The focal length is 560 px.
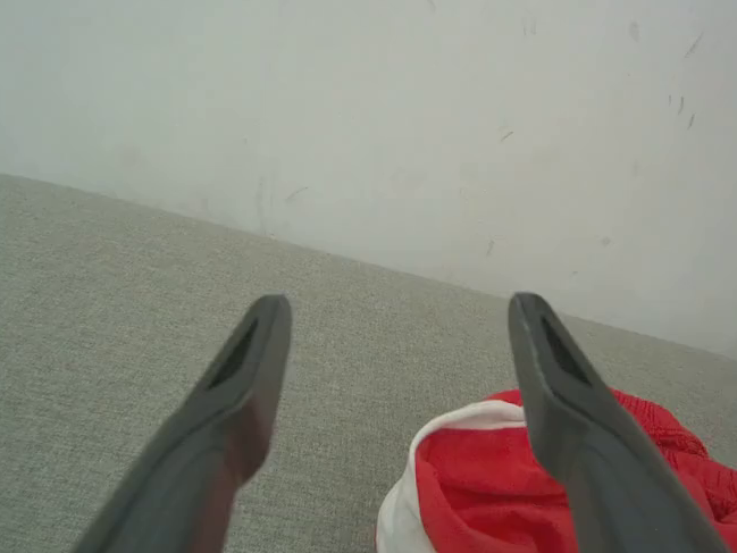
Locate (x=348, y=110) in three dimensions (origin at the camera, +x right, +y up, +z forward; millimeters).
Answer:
(-22, 170, 574)

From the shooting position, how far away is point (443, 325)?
0.420 meters

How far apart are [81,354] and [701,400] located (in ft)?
1.382

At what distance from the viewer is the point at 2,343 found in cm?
29.9

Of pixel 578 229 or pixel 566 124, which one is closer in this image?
pixel 566 124

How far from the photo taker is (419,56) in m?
0.541

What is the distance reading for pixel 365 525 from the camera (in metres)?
0.251

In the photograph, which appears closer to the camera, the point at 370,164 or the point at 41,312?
the point at 41,312

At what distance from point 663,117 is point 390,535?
52.4 cm

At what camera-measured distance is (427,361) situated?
0.367 metres

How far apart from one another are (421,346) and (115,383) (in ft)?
0.600

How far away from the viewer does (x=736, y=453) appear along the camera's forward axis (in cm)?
36.2

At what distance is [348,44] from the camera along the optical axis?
21.32 inches

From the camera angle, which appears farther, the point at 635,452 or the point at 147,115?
the point at 147,115

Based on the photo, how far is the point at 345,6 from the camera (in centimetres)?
52.4

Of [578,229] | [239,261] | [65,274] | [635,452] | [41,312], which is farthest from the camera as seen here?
[578,229]

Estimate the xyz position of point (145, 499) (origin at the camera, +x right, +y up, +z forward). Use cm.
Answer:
(-2.5, -2.5, 6.9)

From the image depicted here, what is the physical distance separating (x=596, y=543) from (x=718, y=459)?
1.168ft

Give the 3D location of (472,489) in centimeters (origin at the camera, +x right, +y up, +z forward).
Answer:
(3.7, -7.6, 20.6)

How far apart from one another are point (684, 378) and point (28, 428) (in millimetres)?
444

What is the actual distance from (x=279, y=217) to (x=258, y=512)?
429mm

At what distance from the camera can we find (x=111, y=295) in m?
0.353

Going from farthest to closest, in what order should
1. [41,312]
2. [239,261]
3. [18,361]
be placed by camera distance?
[239,261], [41,312], [18,361]
